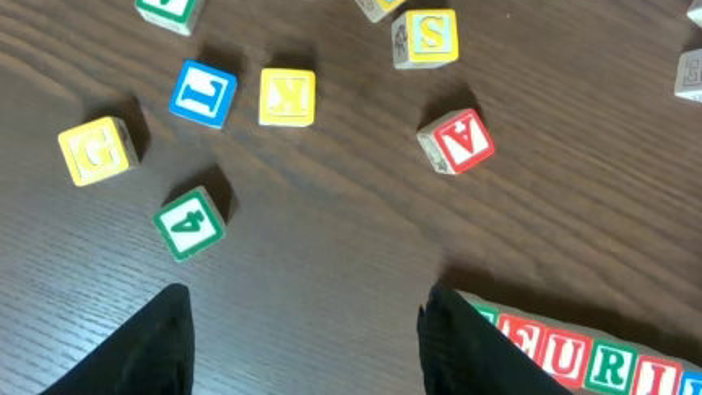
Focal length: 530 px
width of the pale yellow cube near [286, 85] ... 0.030 metres
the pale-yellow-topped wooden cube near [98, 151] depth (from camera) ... 0.281 metres
